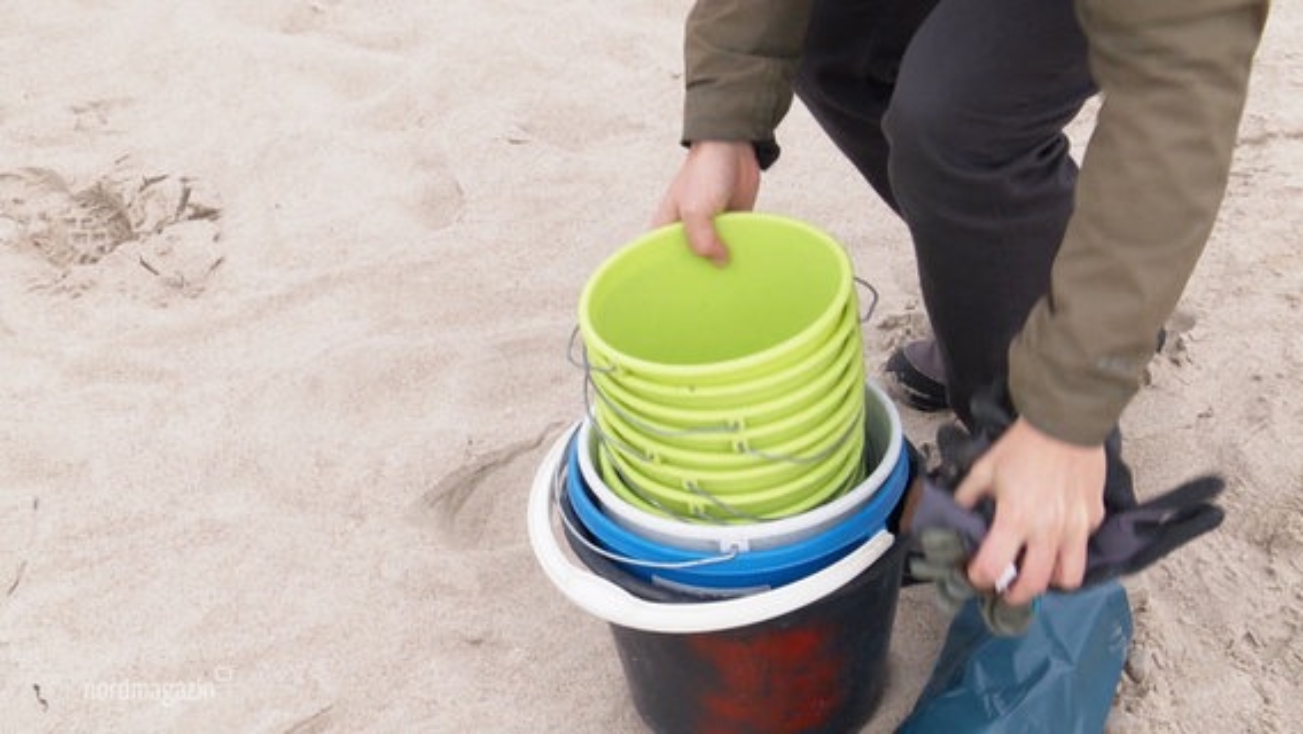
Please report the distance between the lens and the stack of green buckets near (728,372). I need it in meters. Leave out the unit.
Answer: 1.54
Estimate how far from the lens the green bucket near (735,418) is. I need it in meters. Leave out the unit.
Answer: 1.56
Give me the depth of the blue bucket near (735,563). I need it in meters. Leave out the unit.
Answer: 1.60
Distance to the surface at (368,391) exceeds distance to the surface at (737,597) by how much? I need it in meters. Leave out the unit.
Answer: 0.61
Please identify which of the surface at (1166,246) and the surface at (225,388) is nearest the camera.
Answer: surface at (1166,246)
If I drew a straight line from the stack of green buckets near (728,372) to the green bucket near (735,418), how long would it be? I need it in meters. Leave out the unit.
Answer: 0.04
